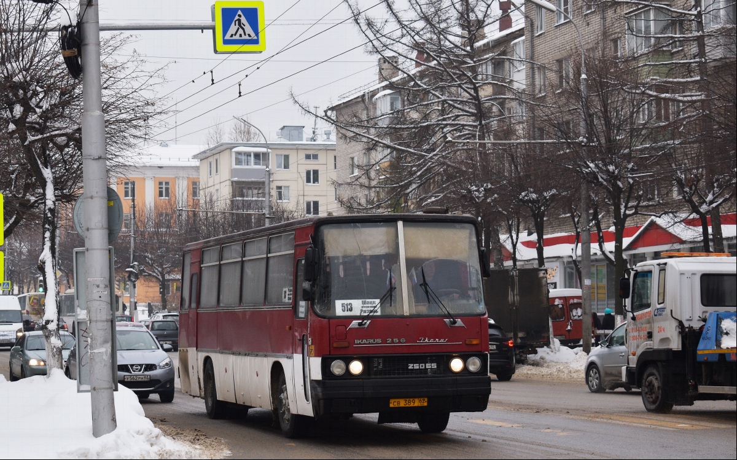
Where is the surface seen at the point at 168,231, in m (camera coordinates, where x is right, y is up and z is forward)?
(-14.74, -0.14, 75.62)

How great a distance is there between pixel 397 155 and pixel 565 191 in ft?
21.5

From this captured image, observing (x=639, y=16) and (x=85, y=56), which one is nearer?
(x=85, y=56)

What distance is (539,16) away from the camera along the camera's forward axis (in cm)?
4772

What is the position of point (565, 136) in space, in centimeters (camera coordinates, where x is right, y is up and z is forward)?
(518, 245, 2689)

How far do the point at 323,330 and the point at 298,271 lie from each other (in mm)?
1141

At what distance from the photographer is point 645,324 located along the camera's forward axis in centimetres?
1595

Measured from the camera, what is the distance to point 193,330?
1736 centimetres

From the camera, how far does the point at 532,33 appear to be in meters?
47.8

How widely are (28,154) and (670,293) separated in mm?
12782

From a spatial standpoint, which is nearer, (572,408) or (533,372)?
(572,408)

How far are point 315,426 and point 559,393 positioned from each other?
8.16 m

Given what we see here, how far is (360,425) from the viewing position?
14391 mm

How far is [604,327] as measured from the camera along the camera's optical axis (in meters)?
28.3

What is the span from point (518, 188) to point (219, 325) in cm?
1833

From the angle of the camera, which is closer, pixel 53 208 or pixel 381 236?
pixel 381 236

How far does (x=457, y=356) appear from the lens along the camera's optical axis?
11.8 m

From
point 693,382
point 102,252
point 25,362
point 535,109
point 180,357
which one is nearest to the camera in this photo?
point 102,252

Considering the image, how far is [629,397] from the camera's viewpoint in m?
19.8

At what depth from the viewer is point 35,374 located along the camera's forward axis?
2464cm

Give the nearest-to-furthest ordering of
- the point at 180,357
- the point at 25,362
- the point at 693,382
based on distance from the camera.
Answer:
1. the point at 693,382
2. the point at 180,357
3. the point at 25,362

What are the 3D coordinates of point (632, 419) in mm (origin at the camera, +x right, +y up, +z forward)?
(3655, -2624, 14180)

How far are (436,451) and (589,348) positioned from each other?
62.4 ft
